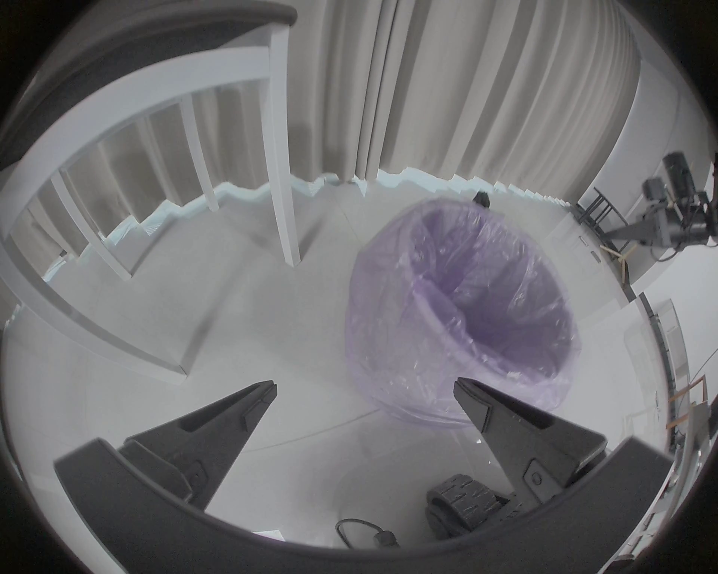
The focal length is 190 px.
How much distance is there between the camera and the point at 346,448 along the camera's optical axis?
24.8 cm

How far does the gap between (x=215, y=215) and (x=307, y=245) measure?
0.339 meters

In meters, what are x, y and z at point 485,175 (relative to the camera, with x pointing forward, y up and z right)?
(0.871, 0.639, 0.706)

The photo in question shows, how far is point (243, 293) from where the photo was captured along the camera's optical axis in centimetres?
36.8

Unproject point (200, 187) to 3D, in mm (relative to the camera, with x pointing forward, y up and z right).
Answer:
(470, 331, -520)

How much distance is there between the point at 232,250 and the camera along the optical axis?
0.425m

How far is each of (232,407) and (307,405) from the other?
264 millimetres

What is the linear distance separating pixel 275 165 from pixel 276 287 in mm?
239

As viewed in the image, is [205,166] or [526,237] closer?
[526,237]

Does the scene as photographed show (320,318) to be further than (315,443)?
Yes

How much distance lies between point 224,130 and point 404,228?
62.9 cm

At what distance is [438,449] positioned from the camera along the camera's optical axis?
0.259 metres

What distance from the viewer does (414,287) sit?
143 mm

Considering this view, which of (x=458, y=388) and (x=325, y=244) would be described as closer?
(x=458, y=388)

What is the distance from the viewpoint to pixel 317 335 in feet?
1.134

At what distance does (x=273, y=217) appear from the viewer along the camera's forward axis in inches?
20.13

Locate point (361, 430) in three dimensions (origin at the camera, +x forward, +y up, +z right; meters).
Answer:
(0.267, -0.228, 0.003)

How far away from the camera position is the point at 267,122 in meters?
0.182

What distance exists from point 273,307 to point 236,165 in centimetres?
48.4

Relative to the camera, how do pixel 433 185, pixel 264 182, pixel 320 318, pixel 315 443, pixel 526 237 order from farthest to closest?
pixel 433 185 → pixel 264 182 → pixel 320 318 → pixel 315 443 → pixel 526 237

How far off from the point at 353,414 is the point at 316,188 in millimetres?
675

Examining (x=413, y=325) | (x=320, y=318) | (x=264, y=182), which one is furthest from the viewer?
(x=264, y=182)

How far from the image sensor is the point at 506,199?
0.926 meters
